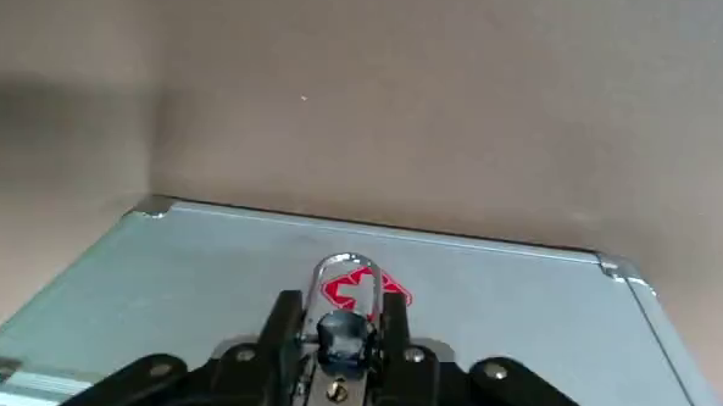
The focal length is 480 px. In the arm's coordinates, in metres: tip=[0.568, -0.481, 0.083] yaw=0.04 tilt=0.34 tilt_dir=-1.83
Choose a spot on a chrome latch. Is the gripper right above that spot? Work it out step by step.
Chrome latch: at (337, 391)
Where the gripper would land: (344, 317)
Offset right in the picture ≈ 0.003 m
Offset up in the picture ≈ 0.004 m
Picture right, in the arm's axes = (cos(yaw), sin(yaw)) = (cos(0.04), sin(0.04)) = (0.999, 0.040)
Picture up, in the arm's axes = (-sin(yaw), cos(yaw)) = (-0.040, 0.999)
Move = offset right * picture right + offset up * picture up = 0.003 * (0.999, 0.040) + 0.004 * (-0.040, 0.999) = (0.003, 0.004) m
Goal = tip + move = (0.568, -0.481) + (0.003, 0.004) = (0.571, -0.477) m
Distance to move = sqrt(0.003^2 + 0.004^2) = 0.005 m
Lined up (within 0.02 m)? 0.005 < 0.02, so yes
